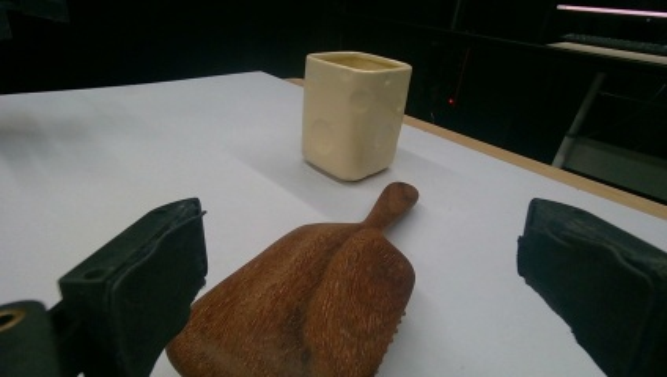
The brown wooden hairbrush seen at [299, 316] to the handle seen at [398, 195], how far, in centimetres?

15.6 centimetres

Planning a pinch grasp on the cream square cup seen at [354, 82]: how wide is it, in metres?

0.095 metres

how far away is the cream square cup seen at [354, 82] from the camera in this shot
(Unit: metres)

0.284 metres

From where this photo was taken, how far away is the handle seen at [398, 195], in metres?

0.286 metres

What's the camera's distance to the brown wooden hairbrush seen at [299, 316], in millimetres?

159 millimetres

